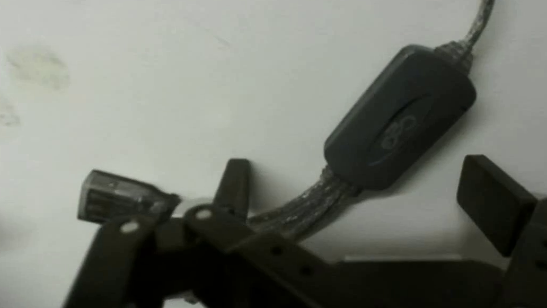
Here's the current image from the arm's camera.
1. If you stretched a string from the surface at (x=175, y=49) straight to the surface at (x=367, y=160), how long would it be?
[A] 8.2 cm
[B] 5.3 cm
A
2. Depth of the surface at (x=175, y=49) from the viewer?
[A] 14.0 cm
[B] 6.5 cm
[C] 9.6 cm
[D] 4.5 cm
A
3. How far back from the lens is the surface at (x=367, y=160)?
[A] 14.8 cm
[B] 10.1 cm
A
